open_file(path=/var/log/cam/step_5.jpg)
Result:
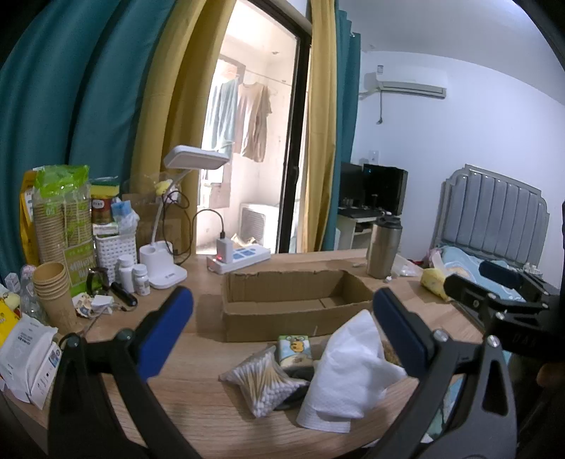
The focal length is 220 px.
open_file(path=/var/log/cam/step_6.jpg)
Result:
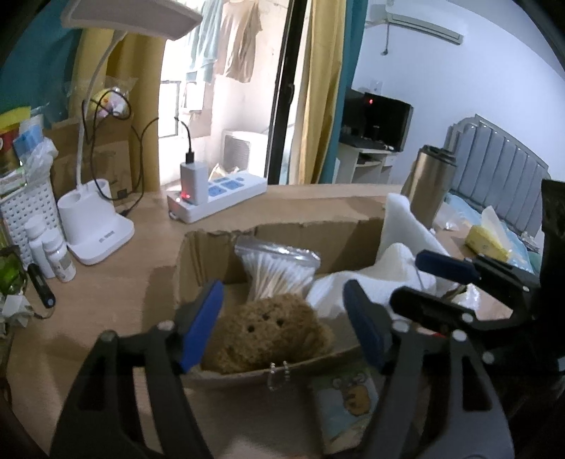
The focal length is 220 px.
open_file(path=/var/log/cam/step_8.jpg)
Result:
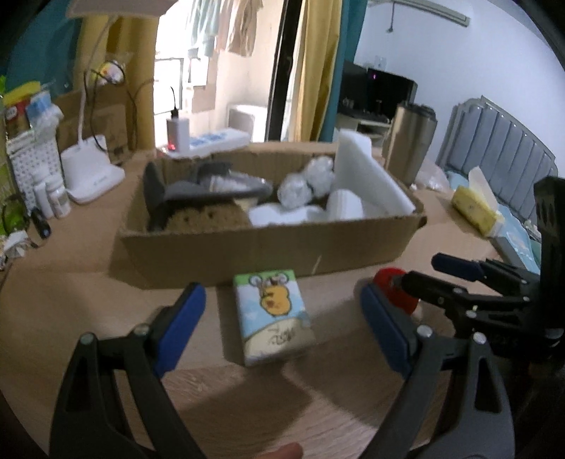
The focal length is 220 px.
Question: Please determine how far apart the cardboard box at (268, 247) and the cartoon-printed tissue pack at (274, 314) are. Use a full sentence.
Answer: The distance separating the cardboard box at (268, 247) and the cartoon-printed tissue pack at (274, 314) is roughly 44 mm.

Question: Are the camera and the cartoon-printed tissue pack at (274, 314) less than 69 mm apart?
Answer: No

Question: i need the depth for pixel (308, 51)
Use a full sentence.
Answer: The distance between the camera and pixel (308, 51) comes out to 703 mm.

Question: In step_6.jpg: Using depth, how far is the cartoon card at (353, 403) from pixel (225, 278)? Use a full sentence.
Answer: The real-world distance between the cartoon card at (353, 403) and pixel (225, 278) is approximately 162 mm.

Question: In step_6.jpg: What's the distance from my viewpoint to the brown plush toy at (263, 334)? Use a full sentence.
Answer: Seen from the camera, the brown plush toy at (263, 334) lies at a depth of 120 mm.

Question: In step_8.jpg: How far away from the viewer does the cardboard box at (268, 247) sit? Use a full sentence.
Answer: The distance between the lens and the cardboard box at (268, 247) is 142 mm.

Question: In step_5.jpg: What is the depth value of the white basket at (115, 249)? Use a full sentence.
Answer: Relative to the camera, the white basket at (115, 249) sits at a depth of 355 mm.

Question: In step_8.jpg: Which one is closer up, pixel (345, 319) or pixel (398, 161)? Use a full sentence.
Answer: The nearer to the camera, of pixel (345, 319) and pixel (398, 161), is pixel (345, 319).

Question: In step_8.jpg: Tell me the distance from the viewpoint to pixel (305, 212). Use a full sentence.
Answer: From where the picture was taken, pixel (305, 212) is about 225 mm away.

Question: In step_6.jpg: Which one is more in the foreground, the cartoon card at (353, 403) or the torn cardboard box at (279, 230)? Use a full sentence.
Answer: Between the torn cardboard box at (279, 230) and the cartoon card at (353, 403), the nearer to the camera turns out to be the cartoon card.

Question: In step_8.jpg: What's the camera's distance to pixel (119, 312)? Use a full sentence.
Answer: In camera coordinates, pixel (119, 312) has a depth of 129 mm.

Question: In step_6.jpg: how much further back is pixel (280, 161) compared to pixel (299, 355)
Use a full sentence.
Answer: Relative to pixel (299, 355), pixel (280, 161) is further back by 1164 mm.

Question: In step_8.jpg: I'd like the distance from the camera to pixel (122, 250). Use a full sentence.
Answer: From where the picture was taken, pixel (122, 250) is about 178 mm away.

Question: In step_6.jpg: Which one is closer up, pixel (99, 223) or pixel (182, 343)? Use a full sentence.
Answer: Of pixel (99, 223) and pixel (182, 343), nearest the camera position is pixel (182, 343).

